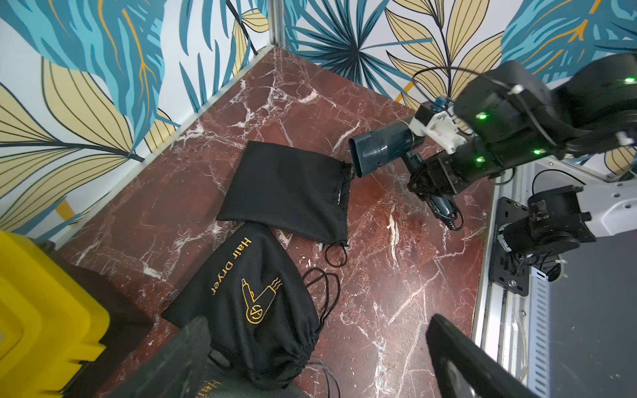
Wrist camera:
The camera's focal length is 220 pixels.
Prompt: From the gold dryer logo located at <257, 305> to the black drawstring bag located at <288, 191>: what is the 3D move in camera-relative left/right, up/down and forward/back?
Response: right: 31 mm, up: 164 mm and forward: 122 mm

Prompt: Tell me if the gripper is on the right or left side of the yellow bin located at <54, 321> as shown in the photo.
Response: right

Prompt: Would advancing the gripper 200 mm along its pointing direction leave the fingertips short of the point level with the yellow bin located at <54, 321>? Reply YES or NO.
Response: NO

